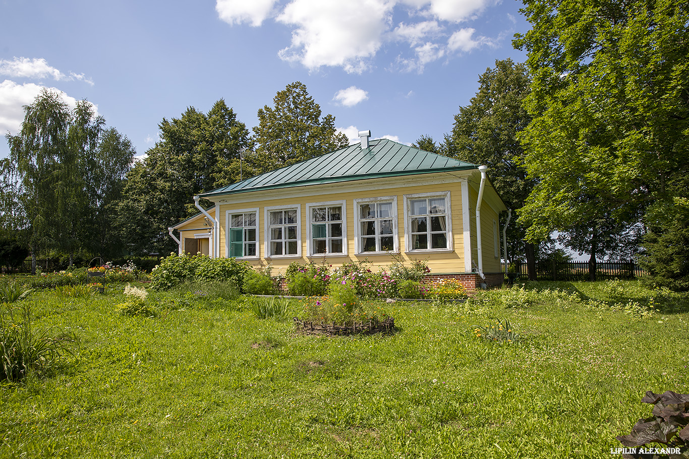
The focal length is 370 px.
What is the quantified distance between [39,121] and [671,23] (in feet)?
117

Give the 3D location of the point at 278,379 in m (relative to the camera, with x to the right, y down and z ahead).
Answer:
(-0.80, 1.82, 4.55)

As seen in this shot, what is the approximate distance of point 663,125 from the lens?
9.50 metres

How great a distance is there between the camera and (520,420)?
10.8ft

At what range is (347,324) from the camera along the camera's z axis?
6.60 m

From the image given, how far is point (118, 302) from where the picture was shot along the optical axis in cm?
971

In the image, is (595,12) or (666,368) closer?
(666,368)

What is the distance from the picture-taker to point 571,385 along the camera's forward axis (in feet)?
12.9

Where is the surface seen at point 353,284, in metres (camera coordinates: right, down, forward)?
(0.24, 1.45, 9.83)

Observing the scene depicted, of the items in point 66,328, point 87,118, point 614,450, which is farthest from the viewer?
point 87,118

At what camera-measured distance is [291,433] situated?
331cm

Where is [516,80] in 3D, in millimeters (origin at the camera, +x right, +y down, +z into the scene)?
(11129, -9674, 24297)

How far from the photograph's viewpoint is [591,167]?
32.1 ft

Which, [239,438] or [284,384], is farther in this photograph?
[284,384]

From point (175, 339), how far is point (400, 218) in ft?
26.0

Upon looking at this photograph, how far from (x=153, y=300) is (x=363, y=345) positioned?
663cm

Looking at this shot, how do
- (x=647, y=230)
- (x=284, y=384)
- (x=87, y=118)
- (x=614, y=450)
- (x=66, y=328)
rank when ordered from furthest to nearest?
(x=87, y=118) → (x=647, y=230) → (x=66, y=328) → (x=284, y=384) → (x=614, y=450)

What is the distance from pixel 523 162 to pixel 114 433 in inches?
520

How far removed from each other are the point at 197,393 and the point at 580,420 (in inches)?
149

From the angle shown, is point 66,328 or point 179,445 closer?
point 179,445

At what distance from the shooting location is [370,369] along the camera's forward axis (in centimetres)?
476

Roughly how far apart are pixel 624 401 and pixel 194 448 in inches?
153

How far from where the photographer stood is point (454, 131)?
27.5m
